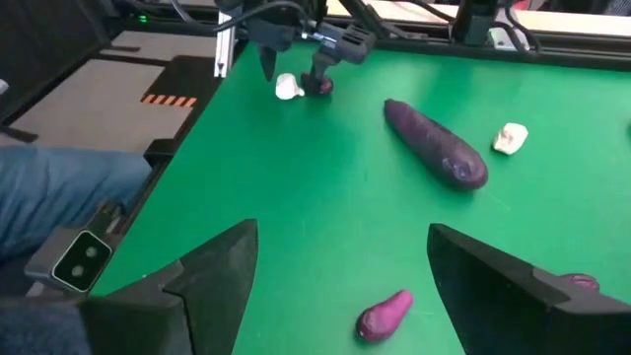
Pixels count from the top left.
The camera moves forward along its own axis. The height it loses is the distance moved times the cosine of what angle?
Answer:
Around 39°
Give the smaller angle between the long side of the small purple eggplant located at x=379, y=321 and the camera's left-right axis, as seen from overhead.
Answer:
Around 29°
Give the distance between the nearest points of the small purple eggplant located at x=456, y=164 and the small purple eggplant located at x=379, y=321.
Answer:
Around 12.4cm
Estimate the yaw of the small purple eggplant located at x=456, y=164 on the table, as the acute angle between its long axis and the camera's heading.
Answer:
Around 28°
